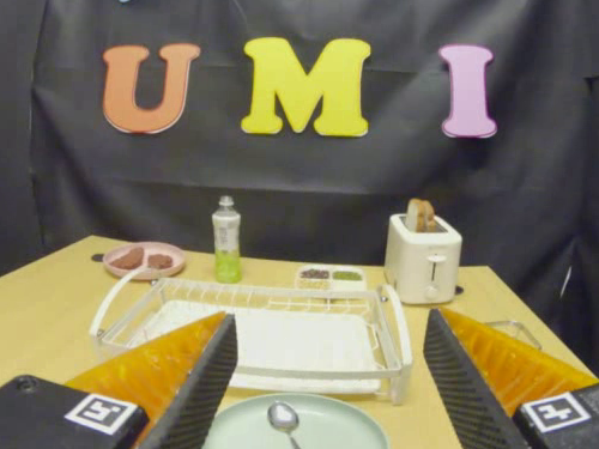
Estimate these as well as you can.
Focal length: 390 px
the spoon located at (295, 443) distance from lens = 35.5 cm
distance from camera to the pink dish located at (144, 259) = 87.8 cm
range to the small tray located at (330, 278) = 86.8 cm
